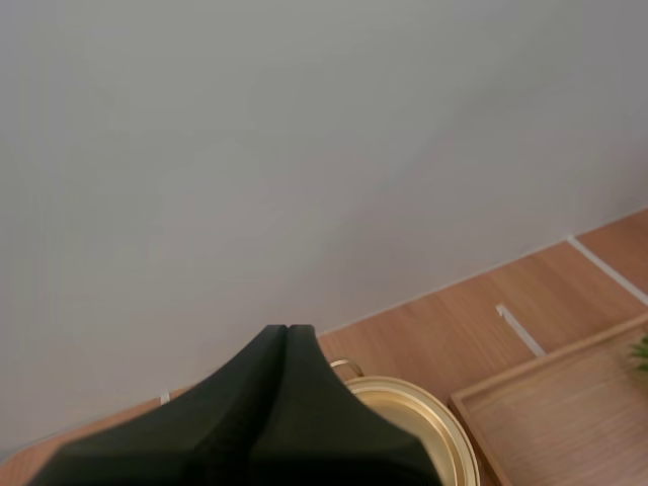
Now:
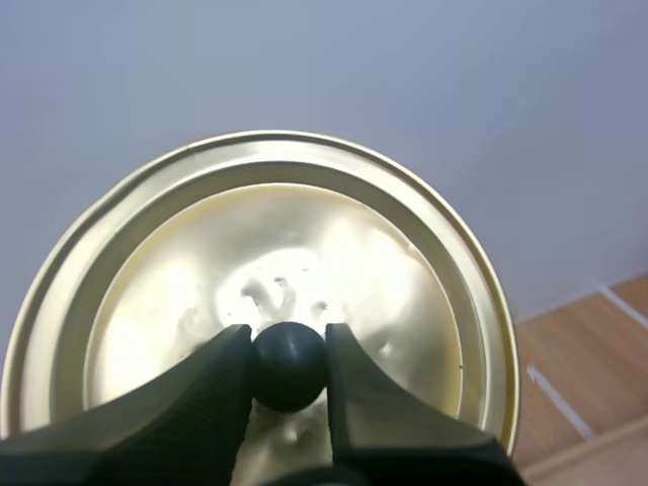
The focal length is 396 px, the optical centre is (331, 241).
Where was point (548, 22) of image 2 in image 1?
[489, 18]
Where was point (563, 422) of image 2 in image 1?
[522, 346]
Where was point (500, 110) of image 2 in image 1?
[456, 90]
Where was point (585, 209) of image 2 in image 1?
[543, 167]
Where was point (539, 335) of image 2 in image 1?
[509, 278]
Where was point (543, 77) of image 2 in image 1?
[490, 61]
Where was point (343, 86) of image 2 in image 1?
[324, 80]
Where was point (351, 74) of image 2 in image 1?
[330, 70]
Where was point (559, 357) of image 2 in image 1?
[524, 296]
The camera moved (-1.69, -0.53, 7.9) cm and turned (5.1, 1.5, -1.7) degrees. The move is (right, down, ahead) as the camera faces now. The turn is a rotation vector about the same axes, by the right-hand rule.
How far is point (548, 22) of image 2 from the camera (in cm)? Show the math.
In image 1: (489, 18)
Lens distortion: small
Corrected for the turn = (489, 18) rotated by (-5.1, -1.5, 1.7) degrees = (476, 69)
Shift in x = 476 - 548 = -72 px
Pixels from centre = 476 - 331 = 145 px
Depth = (focal length · move right - pixels from centre · move ahead) / shift = (396 · (-1.69) - 145 · 7.9) / (-72) = (-669.24 - 1145.5) / (-72) = -1814.74 / (-72) = 25.2 cm
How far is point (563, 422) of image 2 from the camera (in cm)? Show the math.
In image 1: (522, 346)
Lens distortion: small
Corrected for the turn = (522, 346) rotated by (-5.1, -1.5, 1.7) degrees = (511, 389)
Shift in x = 511 - 563 = -52 px
Pixels from centre = 511 - 331 = 180 px
Depth = (focal length · move right - pixels from centre · move ahead) / shift = (396 · (-1.69) - 180 · 7.9) / (-52) = (-669.24 - 1422) / (-52) = -2091.24 / (-52) = 40.2 cm
